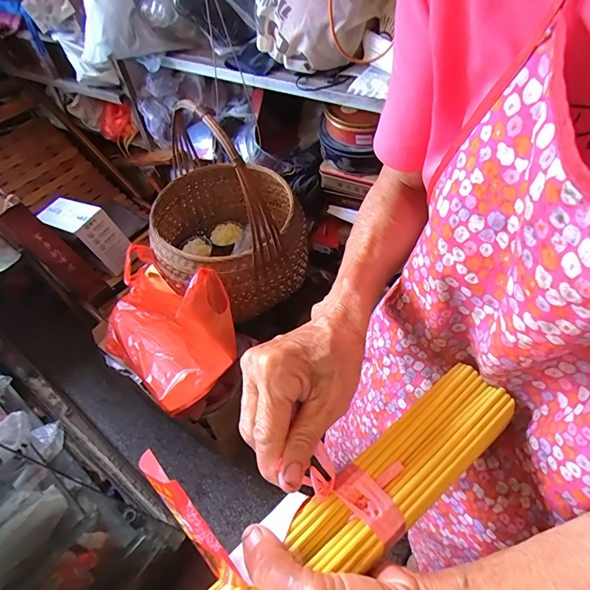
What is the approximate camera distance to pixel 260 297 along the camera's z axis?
98.6 centimetres

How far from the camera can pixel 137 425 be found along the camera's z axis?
53.48 inches

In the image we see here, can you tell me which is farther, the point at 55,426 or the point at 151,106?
the point at 151,106

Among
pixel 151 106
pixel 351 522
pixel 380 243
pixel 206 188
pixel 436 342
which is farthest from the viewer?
pixel 151 106

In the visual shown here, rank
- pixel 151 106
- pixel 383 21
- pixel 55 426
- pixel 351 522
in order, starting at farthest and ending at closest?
pixel 151 106 → pixel 55 426 → pixel 383 21 → pixel 351 522

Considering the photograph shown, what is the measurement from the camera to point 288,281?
3.307ft

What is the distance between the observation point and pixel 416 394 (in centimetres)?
35.5

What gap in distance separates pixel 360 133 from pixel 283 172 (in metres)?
0.305

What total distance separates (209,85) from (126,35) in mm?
345

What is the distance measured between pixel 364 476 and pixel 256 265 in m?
0.691

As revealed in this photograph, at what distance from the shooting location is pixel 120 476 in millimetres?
1049

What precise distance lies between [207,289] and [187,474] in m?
0.665

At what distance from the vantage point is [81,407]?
132.2 centimetres

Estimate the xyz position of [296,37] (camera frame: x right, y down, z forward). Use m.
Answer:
(0.004, -0.549, 0.824)

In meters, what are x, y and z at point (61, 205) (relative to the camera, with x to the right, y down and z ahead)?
(-0.781, -0.298, 1.292)

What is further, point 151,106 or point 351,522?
point 151,106

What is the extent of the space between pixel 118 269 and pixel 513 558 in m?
1.354

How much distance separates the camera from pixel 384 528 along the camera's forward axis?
0.760ft

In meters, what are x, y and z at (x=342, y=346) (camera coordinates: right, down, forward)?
(0.032, 0.034, 0.258)

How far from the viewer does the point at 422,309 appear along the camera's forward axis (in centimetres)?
30.6

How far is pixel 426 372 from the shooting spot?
0.350 metres

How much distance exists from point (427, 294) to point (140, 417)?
135.2cm

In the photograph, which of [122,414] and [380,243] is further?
[122,414]
